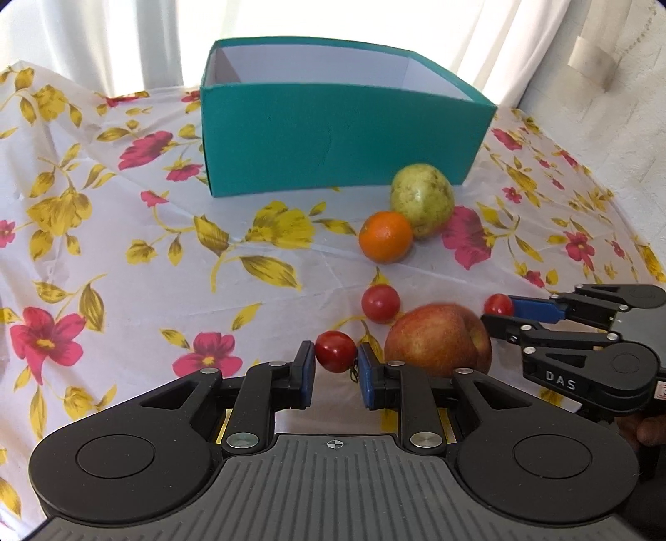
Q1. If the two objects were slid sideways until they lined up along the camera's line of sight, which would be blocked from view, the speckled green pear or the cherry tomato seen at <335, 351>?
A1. The speckled green pear.

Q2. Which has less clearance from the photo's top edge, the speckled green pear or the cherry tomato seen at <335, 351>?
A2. The speckled green pear.

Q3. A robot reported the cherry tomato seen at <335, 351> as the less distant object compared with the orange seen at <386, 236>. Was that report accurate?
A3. Yes.

